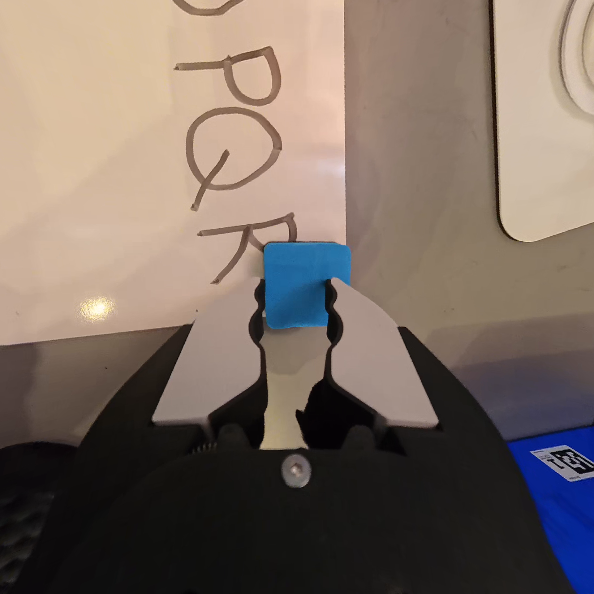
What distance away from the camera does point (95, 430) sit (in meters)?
0.059

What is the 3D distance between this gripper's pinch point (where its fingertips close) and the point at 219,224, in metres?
0.058

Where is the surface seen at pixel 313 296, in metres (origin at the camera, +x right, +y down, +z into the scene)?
(0.010, 0.000, 0.147)

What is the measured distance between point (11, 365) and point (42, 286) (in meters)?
0.055

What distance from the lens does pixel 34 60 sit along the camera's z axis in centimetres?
11.8

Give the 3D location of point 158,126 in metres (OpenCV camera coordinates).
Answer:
(-0.074, -0.091, 0.133)

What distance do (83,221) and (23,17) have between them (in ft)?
0.292

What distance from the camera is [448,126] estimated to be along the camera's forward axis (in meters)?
0.160

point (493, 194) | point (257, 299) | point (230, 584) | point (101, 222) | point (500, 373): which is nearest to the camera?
point (230, 584)

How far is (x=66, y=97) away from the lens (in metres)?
0.123

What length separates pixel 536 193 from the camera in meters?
0.178

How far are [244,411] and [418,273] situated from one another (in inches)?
6.31

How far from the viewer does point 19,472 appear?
15.5 centimetres

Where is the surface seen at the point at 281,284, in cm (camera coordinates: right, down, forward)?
(-0.9, -0.7, 14.3)

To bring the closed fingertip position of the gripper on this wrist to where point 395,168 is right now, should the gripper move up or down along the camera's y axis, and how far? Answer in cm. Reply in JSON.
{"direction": "up", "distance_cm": 7.5}

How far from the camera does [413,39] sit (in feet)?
0.472

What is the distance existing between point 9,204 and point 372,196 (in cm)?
20.2

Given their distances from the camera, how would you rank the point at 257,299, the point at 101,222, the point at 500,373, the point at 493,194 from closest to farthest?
the point at 257,299 < the point at 101,222 < the point at 493,194 < the point at 500,373

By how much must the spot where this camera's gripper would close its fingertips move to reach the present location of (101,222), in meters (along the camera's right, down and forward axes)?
(-0.108, -0.034, -0.005)

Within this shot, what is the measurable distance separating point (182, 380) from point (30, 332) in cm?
14.6

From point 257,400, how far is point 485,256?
20.2cm

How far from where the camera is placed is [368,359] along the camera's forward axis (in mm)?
80

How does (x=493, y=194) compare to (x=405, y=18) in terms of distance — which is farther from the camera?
(x=493, y=194)

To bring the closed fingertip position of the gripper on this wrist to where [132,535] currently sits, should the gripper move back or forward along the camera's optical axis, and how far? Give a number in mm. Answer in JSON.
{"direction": "back", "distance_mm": 103}

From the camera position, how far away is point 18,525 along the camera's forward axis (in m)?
0.157

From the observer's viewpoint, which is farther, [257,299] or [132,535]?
[257,299]

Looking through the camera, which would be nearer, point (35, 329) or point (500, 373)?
point (35, 329)
